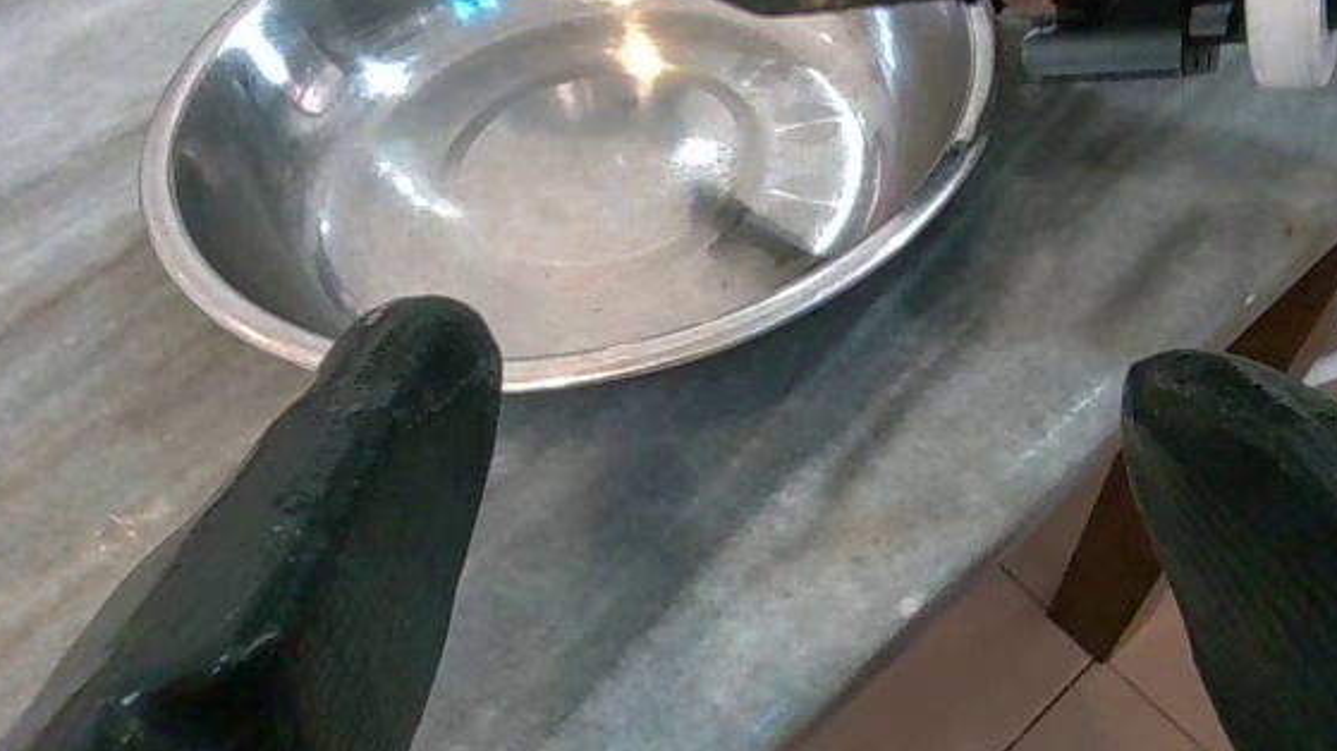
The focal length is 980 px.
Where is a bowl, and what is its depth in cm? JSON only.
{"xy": [474, 104], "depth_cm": 22.9}
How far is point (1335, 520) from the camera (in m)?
0.068
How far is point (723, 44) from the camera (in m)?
0.234
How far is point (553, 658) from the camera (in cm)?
14.6
